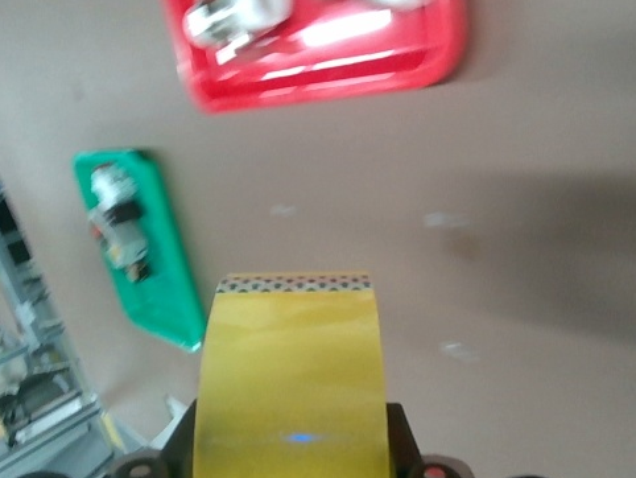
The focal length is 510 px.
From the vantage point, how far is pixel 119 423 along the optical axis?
152.6 centimetres

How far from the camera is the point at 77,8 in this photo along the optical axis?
0.740m

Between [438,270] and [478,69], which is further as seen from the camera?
[438,270]

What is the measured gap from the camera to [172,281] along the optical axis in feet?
2.728

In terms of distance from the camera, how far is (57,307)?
1500 millimetres

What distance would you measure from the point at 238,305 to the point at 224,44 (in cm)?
38.7

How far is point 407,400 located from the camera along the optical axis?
0.553 meters

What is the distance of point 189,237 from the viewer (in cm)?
76.1

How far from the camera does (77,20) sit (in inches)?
29.61

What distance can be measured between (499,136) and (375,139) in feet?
0.380

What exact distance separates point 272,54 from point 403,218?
7.92 inches

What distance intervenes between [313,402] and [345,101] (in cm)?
36.0

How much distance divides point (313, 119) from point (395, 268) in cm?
16.4

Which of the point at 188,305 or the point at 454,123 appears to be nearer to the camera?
the point at 454,123

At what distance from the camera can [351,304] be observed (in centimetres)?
15.8

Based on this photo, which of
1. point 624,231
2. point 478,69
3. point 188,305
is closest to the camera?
point 624,231

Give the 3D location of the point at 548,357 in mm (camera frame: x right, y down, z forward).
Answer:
(188, 96, 407)

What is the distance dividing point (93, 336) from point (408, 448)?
4.550 feet

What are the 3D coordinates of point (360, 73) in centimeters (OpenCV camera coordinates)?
(3.5, -13.4, 41.3)

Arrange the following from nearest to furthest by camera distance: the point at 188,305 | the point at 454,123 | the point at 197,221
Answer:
the point at 454,123
the point at 197,221
the point at 188,305

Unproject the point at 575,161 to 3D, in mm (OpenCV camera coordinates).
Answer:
(173, -52, 336)

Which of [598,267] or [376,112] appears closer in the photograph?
[598,267]

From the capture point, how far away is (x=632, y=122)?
11.93 inches
